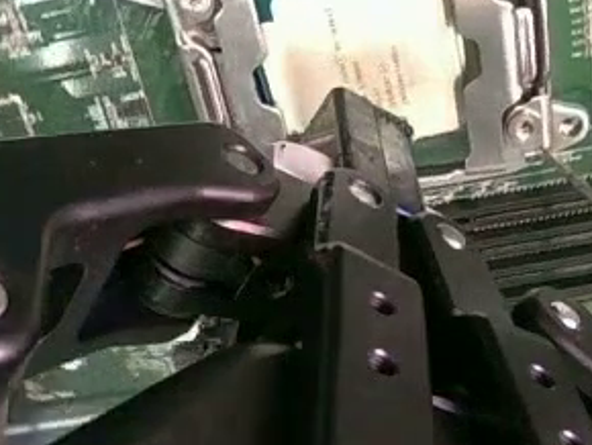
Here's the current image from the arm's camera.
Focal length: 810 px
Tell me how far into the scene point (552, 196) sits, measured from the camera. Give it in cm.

21.0 centimeters

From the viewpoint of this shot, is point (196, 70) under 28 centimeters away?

yep

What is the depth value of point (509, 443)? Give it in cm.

8.8 centimeters

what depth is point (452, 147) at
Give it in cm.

19.5 centimeters

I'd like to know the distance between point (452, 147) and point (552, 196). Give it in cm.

3.4 centimeters

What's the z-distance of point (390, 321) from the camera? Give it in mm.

92 millimeters

